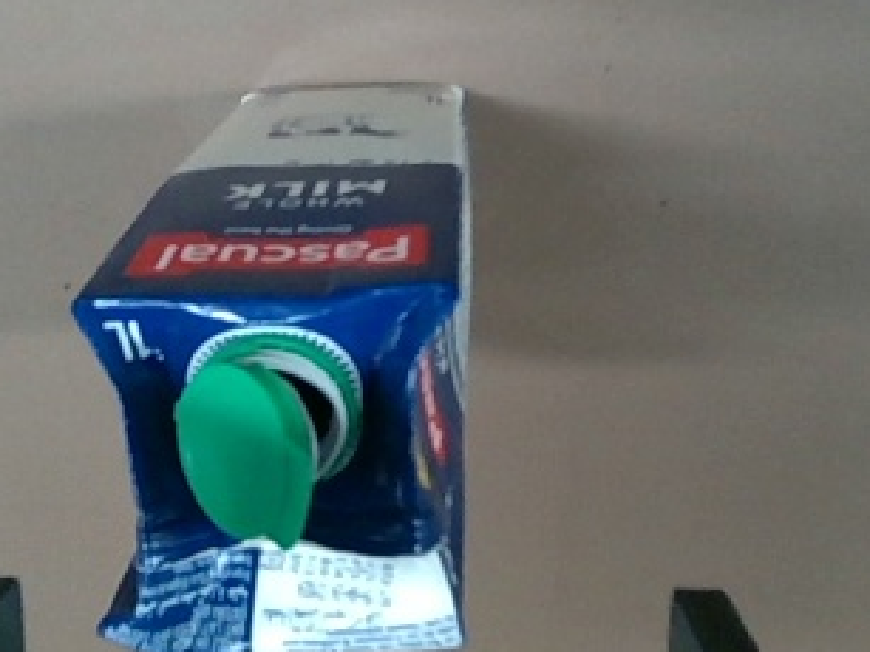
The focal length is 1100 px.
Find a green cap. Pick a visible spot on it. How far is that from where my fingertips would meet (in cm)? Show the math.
Where the fingertips would meet: at (348, 648), depth ~ 16.4 cm
Green cap: at (253, 446), depth ~ 17.8 cm
Forward = object depth - fingertip depth = 17.8 - 16.4 = 1.4 cm
Right of the fingertips ~ -1.6 cm
Down from the fingertips ~ -2.8 cm
Straight-line distance = sqrt(forward**2 + right**2 + down**2) = sqrt(1.4**2 + (-1.6)**2 + (-2.8)**2) = 3.5 cm
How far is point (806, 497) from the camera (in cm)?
41.5
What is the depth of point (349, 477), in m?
0.194
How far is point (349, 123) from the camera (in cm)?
30.6
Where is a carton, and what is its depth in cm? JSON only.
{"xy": [273, 318], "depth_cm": 18.9}
